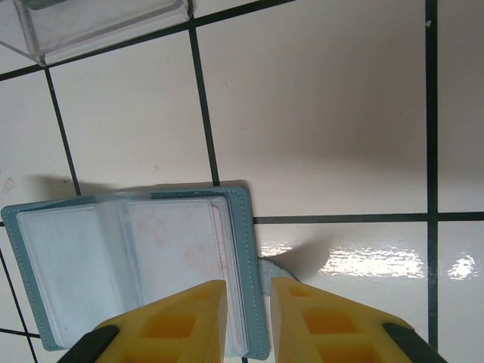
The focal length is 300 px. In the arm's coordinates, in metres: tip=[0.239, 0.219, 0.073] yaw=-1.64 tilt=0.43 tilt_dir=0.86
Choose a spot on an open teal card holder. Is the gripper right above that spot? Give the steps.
Open teal card holder: at (68, 257)
Going straight down, the gripper lands at: (289, 227)
Gap right in the image ≈ -0.133 m
Gap up in the image ≈ -0.026 m
Image right, in the arm's axes = (cos(yaw), sin(yaw)) = (cos(-1.64), sin(-1.64)) = (-0.069, -0.998)
Image up, in the arm's axes = (-sin(yaw), cos(yaw)) = (0.998, -0.069)
Move = gap right · image right + gap up · image up = -0.133 · (-0.069, -0.998) + (-0.026) · (0.998, -0.069) = (-0.017, 0.135) m
Goal = tip + move = (0.239, 0.219) + (-0.017, 0.135) = (0.222, 0.354) m
Length of the move = √((-0.017)² + 0.135²) = 0.136 m
Lined up (within 0.02 m)? 0.136 ≥ 0.02, so no
